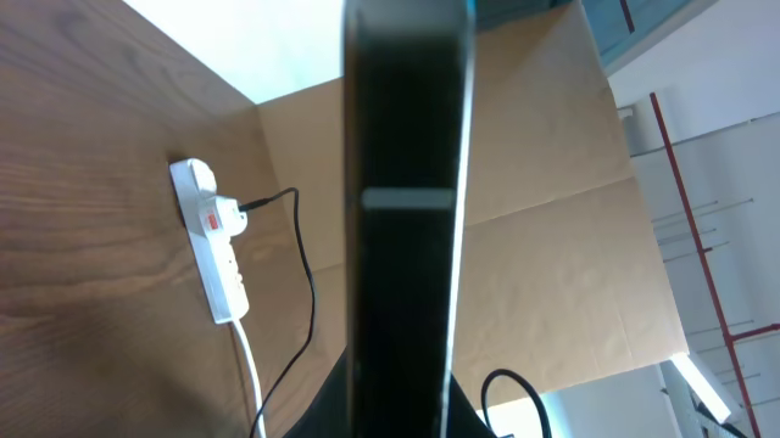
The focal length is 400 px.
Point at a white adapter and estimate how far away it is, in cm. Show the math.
Pixel: (215, 220)
Endpoints: (197, 160), (244, 315)
Span in pixels = sqrt((244 - 197)**2 + (315 - 160)**2) = 162 px
Actual span ~ 20.5 cm
Depth = focal length * actual span / span in pixels = 400 * 20.5 / 162 = 50.6 cm
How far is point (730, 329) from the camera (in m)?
2.760
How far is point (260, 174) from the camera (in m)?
0.815
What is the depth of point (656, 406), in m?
3.229
